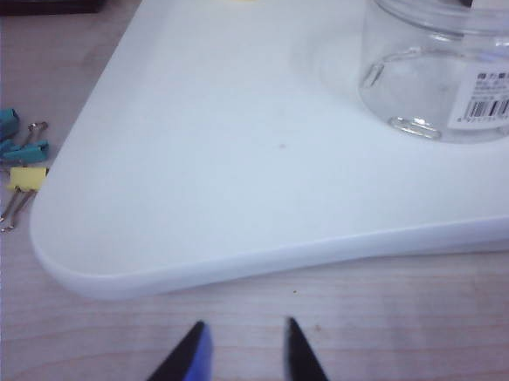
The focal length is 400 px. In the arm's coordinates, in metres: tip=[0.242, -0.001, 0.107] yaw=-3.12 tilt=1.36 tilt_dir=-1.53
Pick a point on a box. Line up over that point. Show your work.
Box: pixel (463, 50)
Spot straight below the gripper: below the image
Gap right in the image ≈ 0.084 m
Gap up in the image ≈ 0.119 m
Image right, in the arm's axes = (cos(yaw), sin(yaw)) = (cos(-3.12), sin(-3.12)) = (-1.000, -0.022)
Image up, in the arm's axes = (-sin(yaw), cos(yaw)) = (0.022, -1.000)
Move = gap right × image right + gap up × image up = 0.084 × (-1.000, -0.022) + 0.119 × (0.022, -1.000) = (-0.081, -0.121) m
New position = tip + move = (0.242, -0.001) + (-0.081, -0.121) = (0.161, -0.122) m
Length of the move = √((-0.081)² + (-0.121)²) = 0.146 m
Lined up before the move (within 0.02 m)? 0.146 ≥ 0.02, so no
